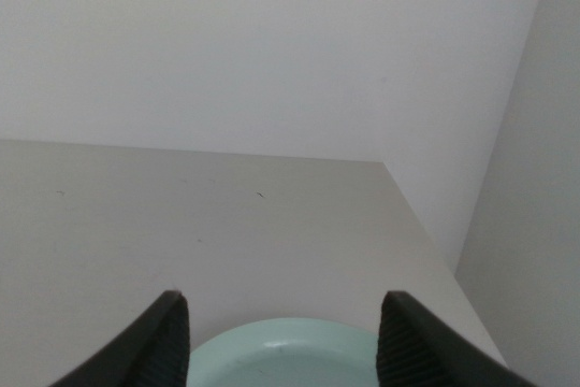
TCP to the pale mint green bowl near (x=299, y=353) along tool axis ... 17 centimetres
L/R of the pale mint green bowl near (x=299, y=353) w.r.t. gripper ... Right
